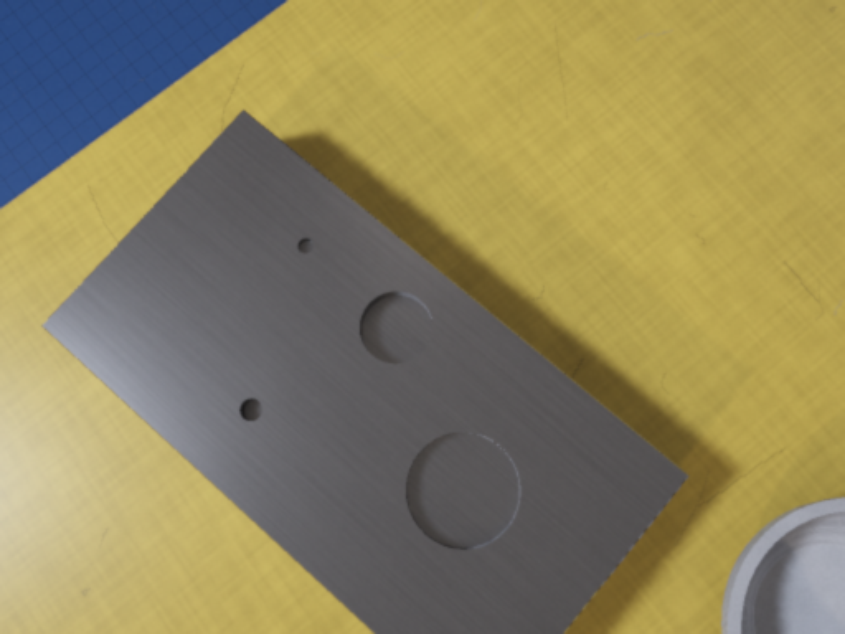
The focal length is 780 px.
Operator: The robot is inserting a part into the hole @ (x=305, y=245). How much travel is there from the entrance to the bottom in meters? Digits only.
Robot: 0.004
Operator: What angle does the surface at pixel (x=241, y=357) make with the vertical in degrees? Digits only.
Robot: 90
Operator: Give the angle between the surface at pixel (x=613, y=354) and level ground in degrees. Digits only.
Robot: 0
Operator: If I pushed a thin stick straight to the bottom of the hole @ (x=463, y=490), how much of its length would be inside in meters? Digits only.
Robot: 0.006
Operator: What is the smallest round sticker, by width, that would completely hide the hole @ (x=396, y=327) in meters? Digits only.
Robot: 0.027
